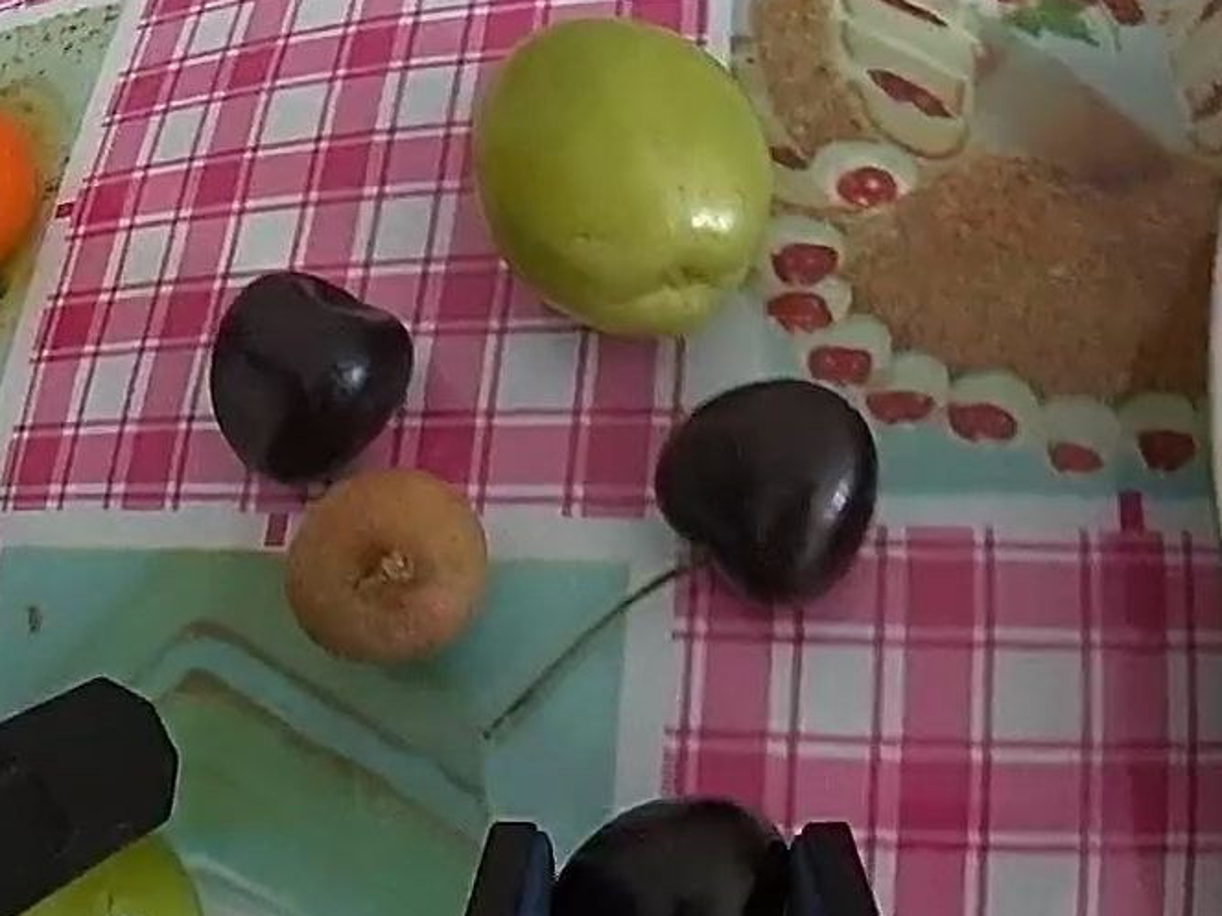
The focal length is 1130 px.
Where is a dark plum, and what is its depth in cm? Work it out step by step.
Location: (308, 362)
Edges: (252, 469), (347, 294)
Size in pixels = sqrt((347 - 252)^2 + (469 - 294)^2) = 199 px
Physical size: about 2.7 cm
Distance = focal length * physical size / size in pixels = 1130 * 2.7 / 199 = 15.3 cm
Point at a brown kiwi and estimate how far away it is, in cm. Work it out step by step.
Location: (389, 553)
Edges: (284, 565), (487, 565)
Size in pixels = 487 - 284 = 203 px
Physical size: about 2.6 cm
Distance = focal length * physical size / size in pixels = 1130 * 2.6 / 203 = 14.5 cm
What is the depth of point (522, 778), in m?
0.146
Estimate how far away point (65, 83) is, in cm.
19.9
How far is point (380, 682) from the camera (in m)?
0.153
